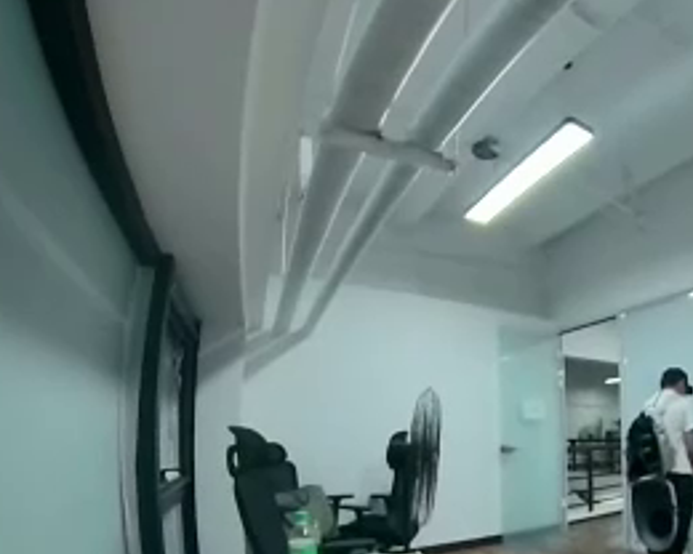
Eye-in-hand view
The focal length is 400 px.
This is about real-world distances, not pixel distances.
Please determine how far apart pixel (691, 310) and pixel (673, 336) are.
26 centimeters.
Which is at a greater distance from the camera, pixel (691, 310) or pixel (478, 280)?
Pixel (478, 280).
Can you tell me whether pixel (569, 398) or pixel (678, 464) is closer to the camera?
Pixel (678, 464).
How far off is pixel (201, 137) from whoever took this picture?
94 centimeters.
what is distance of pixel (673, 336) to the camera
236 centimeters.
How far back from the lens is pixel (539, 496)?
303 centimeters.
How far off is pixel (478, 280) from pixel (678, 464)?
256 centimeters.
